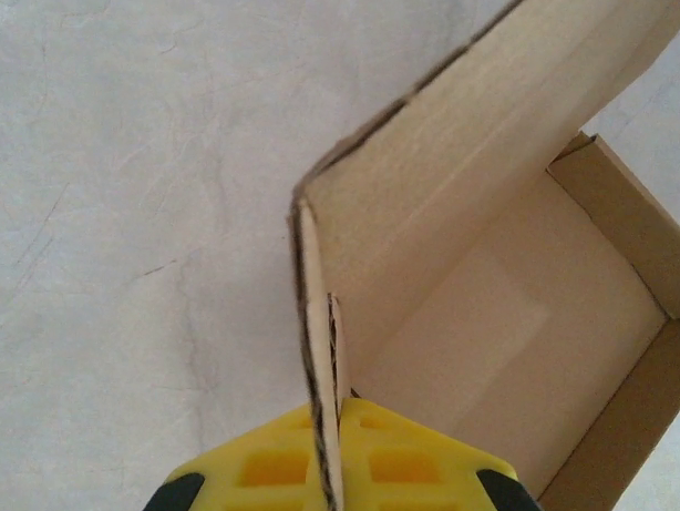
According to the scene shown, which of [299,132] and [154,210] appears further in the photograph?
[299,132]

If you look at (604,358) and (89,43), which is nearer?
(89,43)

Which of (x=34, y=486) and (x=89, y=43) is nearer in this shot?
(x=34, y=486)

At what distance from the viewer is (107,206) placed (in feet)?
0.731

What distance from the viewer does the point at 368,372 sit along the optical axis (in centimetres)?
24.3

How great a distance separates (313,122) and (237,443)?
0.213m

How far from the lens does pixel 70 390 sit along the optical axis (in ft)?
0.690

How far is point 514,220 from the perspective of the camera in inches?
10.78

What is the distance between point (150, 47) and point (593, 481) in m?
0.345

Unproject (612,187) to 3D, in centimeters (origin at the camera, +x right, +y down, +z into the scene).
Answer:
(16.2, -4.0, 25.8)

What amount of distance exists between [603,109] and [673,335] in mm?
159

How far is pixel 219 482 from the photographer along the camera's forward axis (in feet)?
0.197

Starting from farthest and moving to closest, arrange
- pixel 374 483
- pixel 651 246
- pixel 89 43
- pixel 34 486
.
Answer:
pixel 651 246, pixel 89 43, pixel 34 486, pixel 374 483

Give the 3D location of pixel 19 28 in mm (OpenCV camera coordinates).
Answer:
(-165, -117, 222)

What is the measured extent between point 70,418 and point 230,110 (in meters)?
0.180

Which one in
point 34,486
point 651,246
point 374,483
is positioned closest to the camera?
point 374,483

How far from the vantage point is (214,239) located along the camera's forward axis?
0.767 feet

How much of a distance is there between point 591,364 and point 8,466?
1.072ft

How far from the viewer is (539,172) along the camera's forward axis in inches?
10.54

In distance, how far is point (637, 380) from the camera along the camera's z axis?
0.271 metres

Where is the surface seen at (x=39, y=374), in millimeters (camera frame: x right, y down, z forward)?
(-147, 58, 208)

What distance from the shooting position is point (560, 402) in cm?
26.7
